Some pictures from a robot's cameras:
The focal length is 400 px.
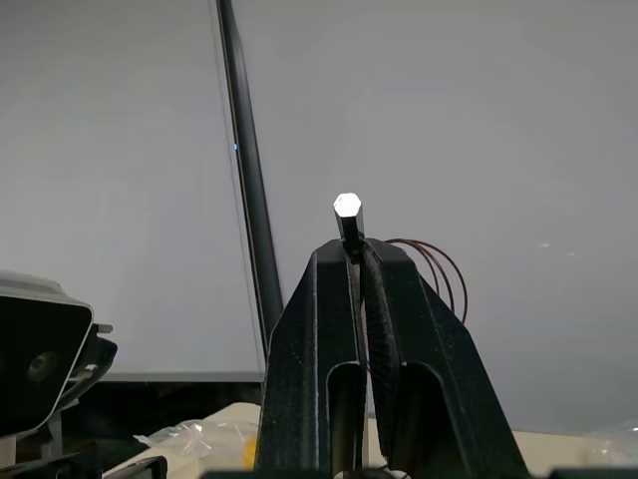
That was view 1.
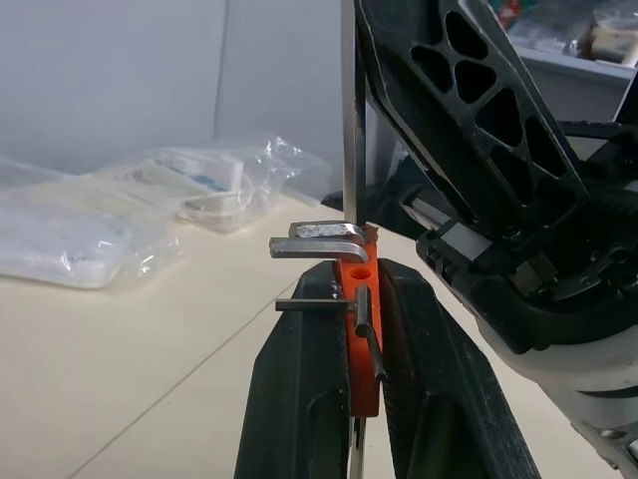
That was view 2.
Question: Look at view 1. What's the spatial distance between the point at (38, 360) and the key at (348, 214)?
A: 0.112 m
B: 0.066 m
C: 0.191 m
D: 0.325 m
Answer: A

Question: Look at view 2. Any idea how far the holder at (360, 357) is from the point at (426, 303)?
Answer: 0.016 m

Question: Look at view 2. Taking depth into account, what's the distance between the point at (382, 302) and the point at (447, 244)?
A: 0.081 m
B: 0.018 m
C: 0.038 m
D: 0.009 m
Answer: C

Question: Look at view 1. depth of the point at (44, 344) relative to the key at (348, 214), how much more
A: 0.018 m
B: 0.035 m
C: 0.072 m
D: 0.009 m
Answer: B

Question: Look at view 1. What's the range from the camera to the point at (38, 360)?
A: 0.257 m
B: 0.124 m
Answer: B

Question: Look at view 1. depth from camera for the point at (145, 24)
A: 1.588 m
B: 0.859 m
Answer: B

